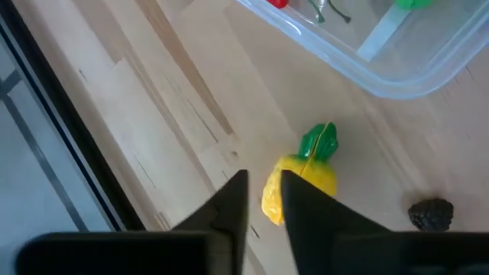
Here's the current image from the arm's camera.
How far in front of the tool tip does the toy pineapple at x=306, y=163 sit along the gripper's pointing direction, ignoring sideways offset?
5.7 cm
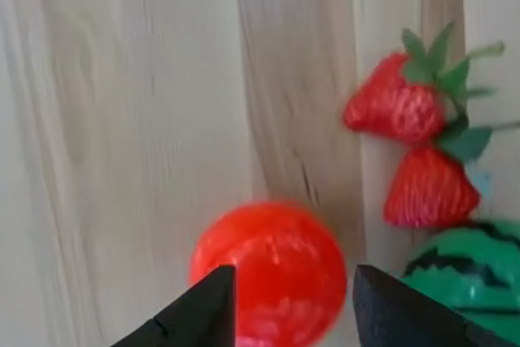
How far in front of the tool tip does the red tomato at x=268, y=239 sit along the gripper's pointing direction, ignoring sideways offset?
3.2 cm
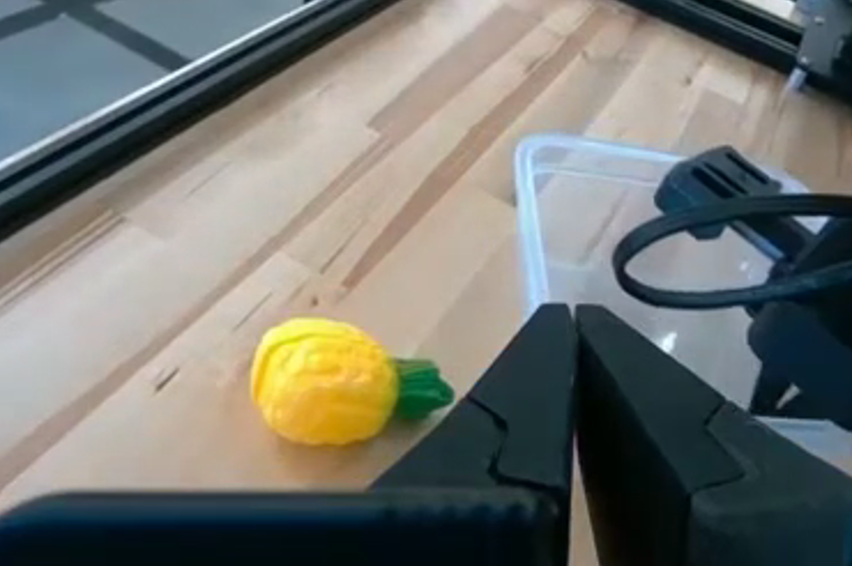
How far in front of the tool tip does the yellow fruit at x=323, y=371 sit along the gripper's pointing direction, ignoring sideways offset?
14.5 cm
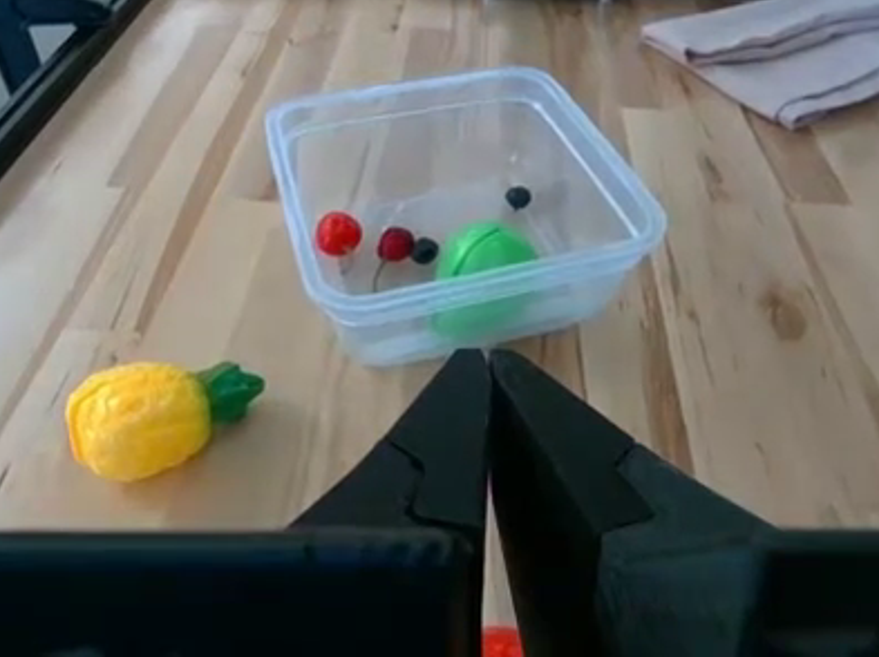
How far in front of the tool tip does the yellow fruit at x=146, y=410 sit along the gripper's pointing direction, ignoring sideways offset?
15.5 cm
